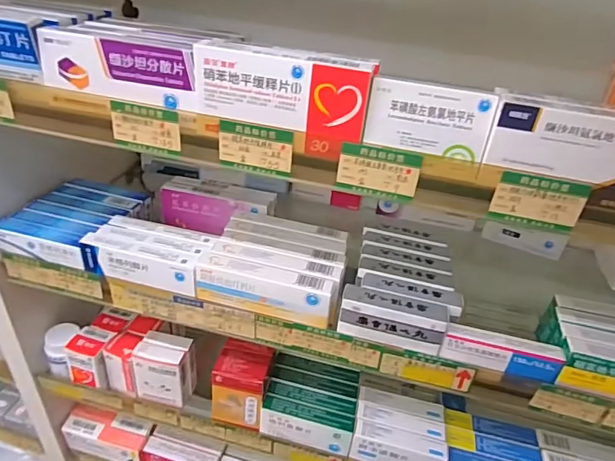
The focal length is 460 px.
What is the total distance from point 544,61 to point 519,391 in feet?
1.619

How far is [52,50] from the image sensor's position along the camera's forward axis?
1.199 ft

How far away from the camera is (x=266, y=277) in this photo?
1.410 ft

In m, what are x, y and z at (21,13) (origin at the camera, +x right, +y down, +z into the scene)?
(-0.231, -0.175, 0.368)

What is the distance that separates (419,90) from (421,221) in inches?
14.60

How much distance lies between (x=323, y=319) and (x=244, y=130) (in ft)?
0.630

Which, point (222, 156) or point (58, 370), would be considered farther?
point (58, 370)

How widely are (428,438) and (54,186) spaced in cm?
53.4

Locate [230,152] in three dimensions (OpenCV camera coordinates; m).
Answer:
(-0.062, -0.063, 0.365)

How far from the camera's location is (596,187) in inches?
12.27

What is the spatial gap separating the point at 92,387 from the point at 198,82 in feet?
1.466

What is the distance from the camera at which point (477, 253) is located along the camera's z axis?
2.215 feet

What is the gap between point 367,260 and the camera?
473 millimetres

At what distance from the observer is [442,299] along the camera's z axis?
16.87 inches

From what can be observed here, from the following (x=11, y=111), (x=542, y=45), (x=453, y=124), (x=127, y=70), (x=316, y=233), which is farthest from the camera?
(x=542, y=45)

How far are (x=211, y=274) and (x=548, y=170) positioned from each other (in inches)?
11.79

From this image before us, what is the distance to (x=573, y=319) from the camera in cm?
43.1

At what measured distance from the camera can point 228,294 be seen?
1.472 ft

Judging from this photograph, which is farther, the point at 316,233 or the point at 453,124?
the point at 316,233

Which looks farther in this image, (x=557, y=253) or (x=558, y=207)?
(x=557, y=253)

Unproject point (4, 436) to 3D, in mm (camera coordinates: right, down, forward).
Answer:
(-488, 332, 735)

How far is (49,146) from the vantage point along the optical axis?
0.528 m

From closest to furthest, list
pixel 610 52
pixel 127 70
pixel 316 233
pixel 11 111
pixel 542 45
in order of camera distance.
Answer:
pixel 127 70, pixel 11 111, pixel 316 233, pixel 610 52, pixel 542 45
